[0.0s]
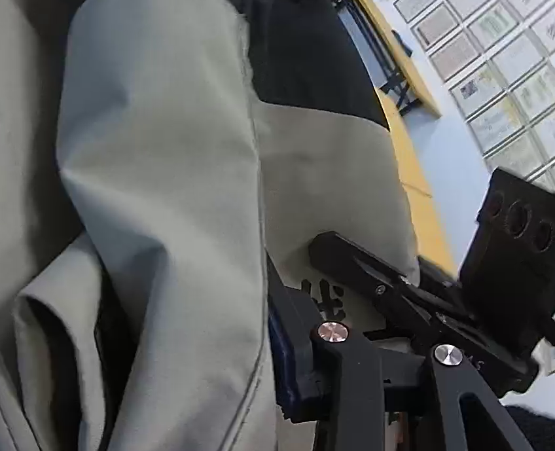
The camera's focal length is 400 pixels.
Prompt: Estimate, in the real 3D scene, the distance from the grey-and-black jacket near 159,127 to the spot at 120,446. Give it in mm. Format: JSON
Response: {"estimate_mm": 66}

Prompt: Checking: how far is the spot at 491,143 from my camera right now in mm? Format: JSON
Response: {"estimate_mm": 1971}

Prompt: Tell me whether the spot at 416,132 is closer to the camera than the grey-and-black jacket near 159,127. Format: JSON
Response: {"estimate": false}

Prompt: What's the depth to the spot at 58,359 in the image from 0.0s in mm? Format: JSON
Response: {"estimate_mm": 65}

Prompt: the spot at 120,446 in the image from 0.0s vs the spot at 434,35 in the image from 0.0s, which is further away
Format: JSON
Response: {"estimate": "spot at 434,35 in the image from 0.0s"}

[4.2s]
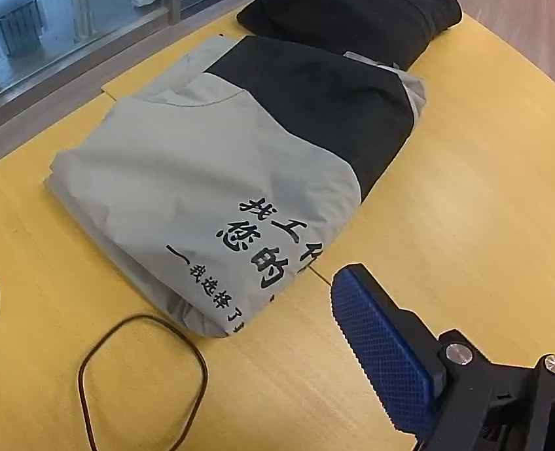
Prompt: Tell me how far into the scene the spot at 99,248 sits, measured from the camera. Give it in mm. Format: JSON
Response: {"estimate_mm": 339}

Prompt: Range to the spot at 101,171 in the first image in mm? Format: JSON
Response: {"estimate_mm": 74}

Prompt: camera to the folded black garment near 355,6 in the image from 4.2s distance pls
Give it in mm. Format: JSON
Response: {"estimate_mm": 512}

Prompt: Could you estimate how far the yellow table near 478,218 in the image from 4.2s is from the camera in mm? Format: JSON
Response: {"estimate_mm": 468}

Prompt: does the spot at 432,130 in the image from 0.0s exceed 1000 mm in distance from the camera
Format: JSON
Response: {"estimate": true}

